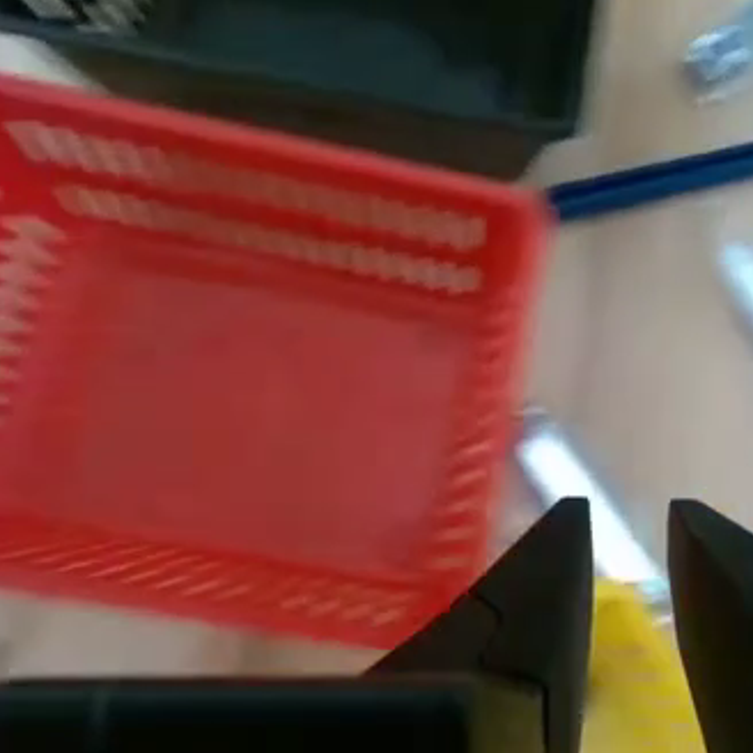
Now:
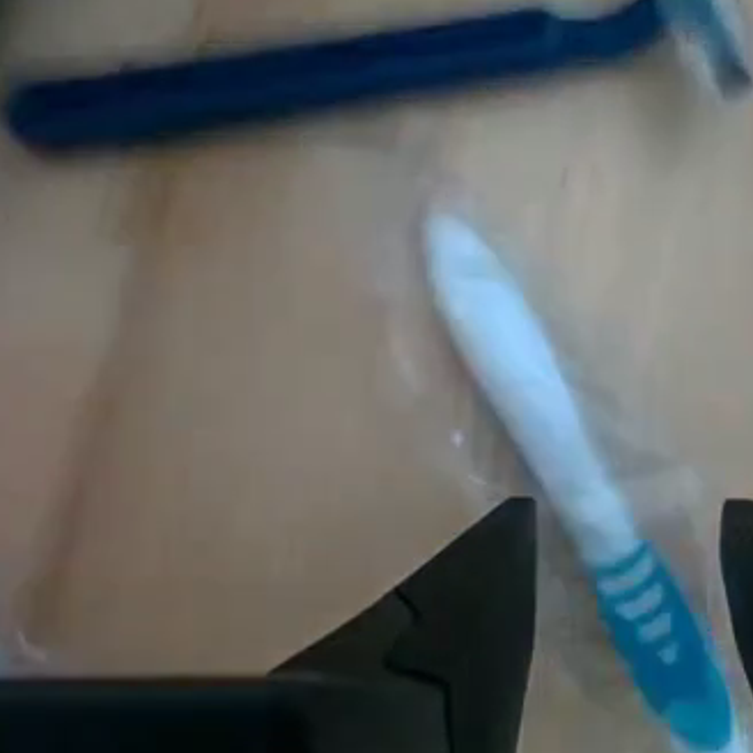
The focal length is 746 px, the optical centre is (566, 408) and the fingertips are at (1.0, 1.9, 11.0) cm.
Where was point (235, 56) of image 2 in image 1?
[624, 173]
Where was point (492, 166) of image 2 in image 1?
[743, 218]
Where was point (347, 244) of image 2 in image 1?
[684, 258]
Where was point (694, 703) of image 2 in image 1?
out of view
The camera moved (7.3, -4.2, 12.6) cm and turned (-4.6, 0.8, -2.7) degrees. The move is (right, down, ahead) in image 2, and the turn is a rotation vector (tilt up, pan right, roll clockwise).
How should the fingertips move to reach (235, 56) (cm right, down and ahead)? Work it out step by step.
Same point in image 1: (624, 173)
Lens distortion: small
Without the rotation = (624, 173) rotated by (4.6, -0.8, 2.7) degrees = (628, 109)
Parallax in x = 628 - 235 = 393 px
Pixels from centre = 628 - 566 = 62 px
Depth = (focal length * move right - pixels from centre * move ahead) / parallax = (746 * 7.3 - 62 * 12.6) / 393 = (5445.8 - 781.2) / 393 = 4664.6 / 393 = 11.9 cm
Right of the camera = (x - centre x) * depth / focal length = (235 - 566) * 11.9 / 746 = -5.3 cm
Down from the camera = (y - centre y) * depth / focal length = (56 - 408) * 11.9 / 746 = -5.6 cm
Offset = (right, down, depth) - fingertips = (-5.3, -5.6, 11.9) - (1.0, 1.9, 11.0) = (-6.3, -7.5, 0.9) cm
Between the fingers? no
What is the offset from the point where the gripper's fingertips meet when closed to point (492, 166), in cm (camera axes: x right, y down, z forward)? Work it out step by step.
Same point in image 1: (743, 218)
Lens distortion: small
Without the rotation = (743, 218) rotated by (4.6, -0.8, 2.7) degrees = (746, 162)
Parallax in x = 746 - 492 = 254 px
Pixels from centre = 746 - 566 = 180 px
Depth = (focal length * move right - pixels from centre * move ahead) / parallax = (746 * 7.3 - 180 * 12.6) / 254 = (5445.8 - 2268) / 254 = 3177.8 / 254 = 12.5 cm
Right of the camera = (x - centre x) * depth / focal length = (492 - 566) * 12.5 / 746 = -1.2 cm
Down from the camera = (y - centre y) * depth / focal length = (166 - 408) * 12.5 / 746 = -4.1 cm
Offset = (right, down, depth) - fingertips = (-1.2, -4.1, 12.5) - (1.0, 1.9, 11.0) = (-2.2, -6.0, 1.5) cm
Between the fingers? no
